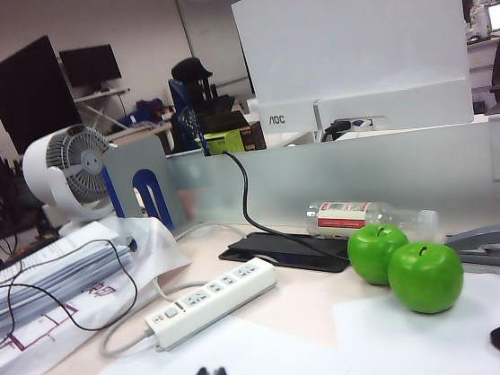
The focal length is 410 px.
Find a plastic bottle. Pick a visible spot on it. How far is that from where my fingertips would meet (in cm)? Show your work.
Where the fingertips would meet: pixel (211, 372), depth ≈ 9.6 cm
Plastic bottle: pixel (328, 219), depth ≈ 68.0 cm
Forward = object depth - fingertip depth = 68.0 - 9.6 = 58.4 cm
Right of the fingertips ≈ 14.1 cm
Down from the fingertips ≈ -2.8 cm
Total distance = sqrt(forward^2 + right^2 + down^2) = sqrt(58.4^2 + 14.1^2 + (-2.8)^2) = 60.1 cm
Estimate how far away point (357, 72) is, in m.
0.780
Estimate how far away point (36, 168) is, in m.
1.016
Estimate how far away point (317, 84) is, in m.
0.867
